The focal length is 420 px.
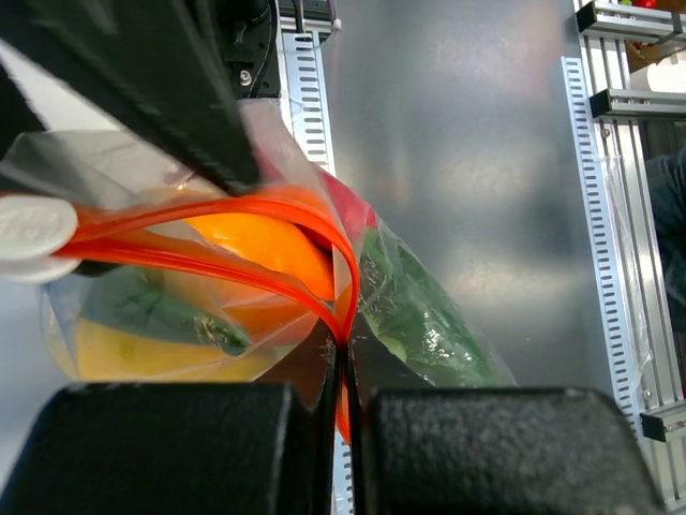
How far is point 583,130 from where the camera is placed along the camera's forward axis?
558 millimetres

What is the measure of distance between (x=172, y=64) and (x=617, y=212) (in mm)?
636

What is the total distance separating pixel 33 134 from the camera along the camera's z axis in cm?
9.7

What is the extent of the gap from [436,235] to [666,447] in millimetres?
425

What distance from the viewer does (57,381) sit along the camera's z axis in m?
0.333

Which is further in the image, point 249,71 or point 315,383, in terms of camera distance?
point 249,71

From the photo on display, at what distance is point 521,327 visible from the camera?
0.490 m

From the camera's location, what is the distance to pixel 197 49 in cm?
7.3

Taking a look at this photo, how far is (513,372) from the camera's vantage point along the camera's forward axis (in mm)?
480

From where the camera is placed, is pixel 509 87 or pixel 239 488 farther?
pixel 509 87

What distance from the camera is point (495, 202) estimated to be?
49.6cm

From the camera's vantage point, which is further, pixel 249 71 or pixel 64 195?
pixel 249 71

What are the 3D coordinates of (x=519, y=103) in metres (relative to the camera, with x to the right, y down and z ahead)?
(0.218, -0.198, 0.525)

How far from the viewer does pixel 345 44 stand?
451 millimetres

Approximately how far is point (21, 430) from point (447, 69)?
544 mm

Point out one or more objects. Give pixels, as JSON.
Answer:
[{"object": "orange fruit", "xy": [268, 241]}, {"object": "zipper", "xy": [214, 263]}]

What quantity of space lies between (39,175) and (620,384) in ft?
2.082

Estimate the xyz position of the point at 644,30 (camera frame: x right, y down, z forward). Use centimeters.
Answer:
(42.4, -32.7, 59.0)
